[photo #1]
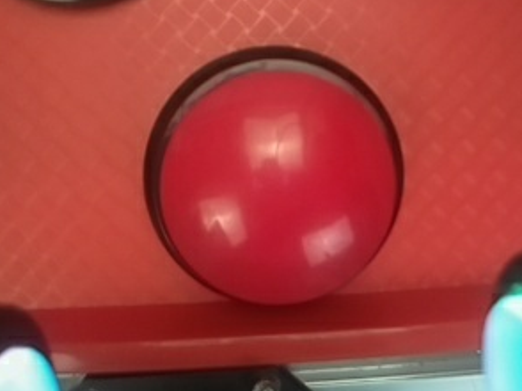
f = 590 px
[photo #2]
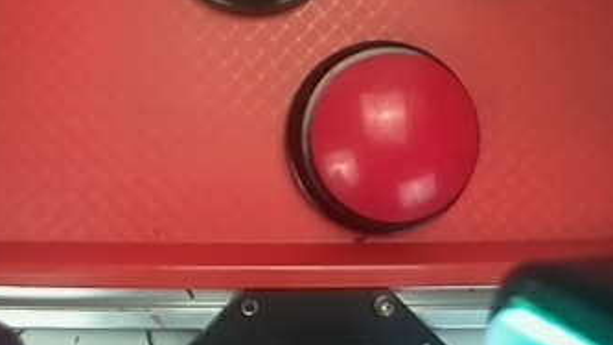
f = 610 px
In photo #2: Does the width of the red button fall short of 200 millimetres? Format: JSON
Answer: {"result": true}
